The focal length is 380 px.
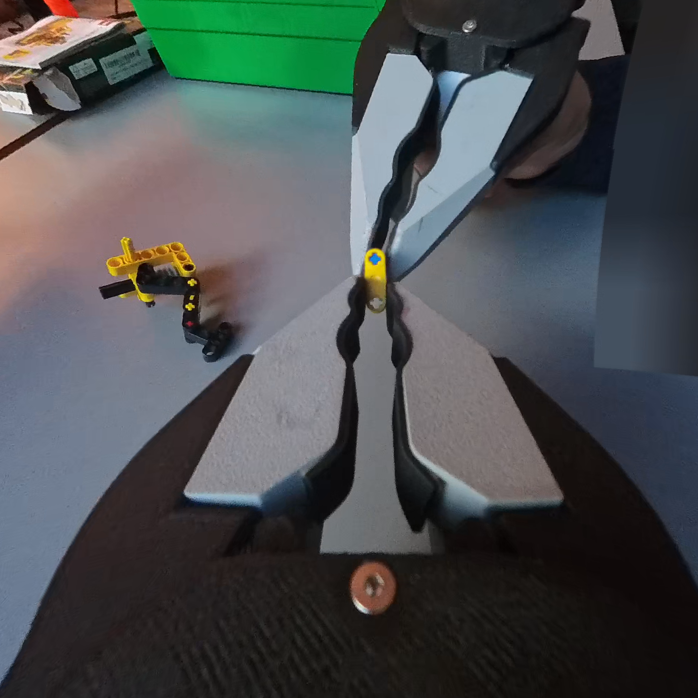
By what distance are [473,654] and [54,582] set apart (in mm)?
57

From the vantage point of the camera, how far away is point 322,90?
397 millimetres

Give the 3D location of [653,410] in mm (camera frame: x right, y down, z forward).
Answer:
(146, 28, 174)

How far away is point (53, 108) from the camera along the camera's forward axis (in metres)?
0.415

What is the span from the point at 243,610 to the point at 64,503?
0.178 meters

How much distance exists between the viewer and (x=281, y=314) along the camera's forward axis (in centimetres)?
23.4

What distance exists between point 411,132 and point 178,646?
16.6cm

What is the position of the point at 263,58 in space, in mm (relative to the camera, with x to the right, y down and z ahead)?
(-90, -312, 391)

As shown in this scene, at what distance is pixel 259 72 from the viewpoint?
40.7 cm

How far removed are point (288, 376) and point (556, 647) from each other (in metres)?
0.065

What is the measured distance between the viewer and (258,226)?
0.283 meters

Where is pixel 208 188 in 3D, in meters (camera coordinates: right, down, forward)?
(-0.115, -0.136, 0.317)

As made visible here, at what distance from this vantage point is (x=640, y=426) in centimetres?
17.1

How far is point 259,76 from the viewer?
41.0 cm

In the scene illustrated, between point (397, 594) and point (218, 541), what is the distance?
1.12 inches

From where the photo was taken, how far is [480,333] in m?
0.210

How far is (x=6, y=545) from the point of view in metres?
0.179

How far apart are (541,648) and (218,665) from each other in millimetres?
37
